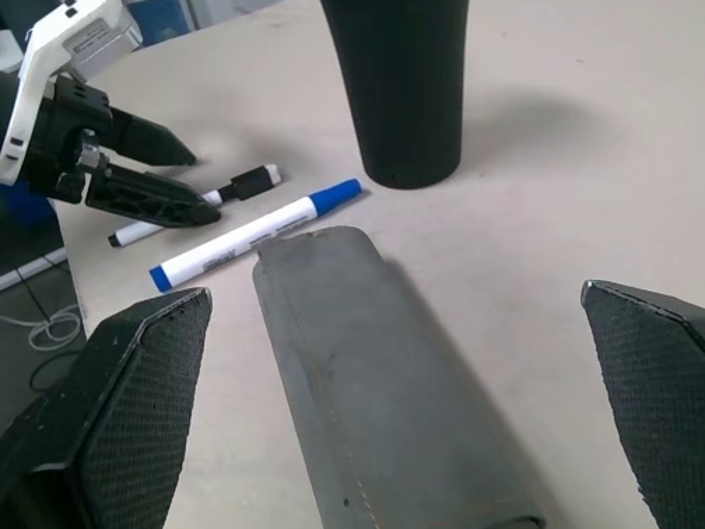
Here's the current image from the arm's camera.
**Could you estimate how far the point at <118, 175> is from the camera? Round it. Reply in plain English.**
In this image, the depth of the point at <118, 175> is roughly 30 centimeters.

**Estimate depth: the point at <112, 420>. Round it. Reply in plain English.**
Judging by eye, the point at <112, 420> is 6 centimeters from the camera.

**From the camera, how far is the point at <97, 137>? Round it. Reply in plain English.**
In camera coordinates, the point at <97, 137> has a depth of 30 centimeters.

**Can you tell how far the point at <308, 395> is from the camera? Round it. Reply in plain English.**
In camera coordinates, the point at <308, 395> has a depth of 19 centimeters.

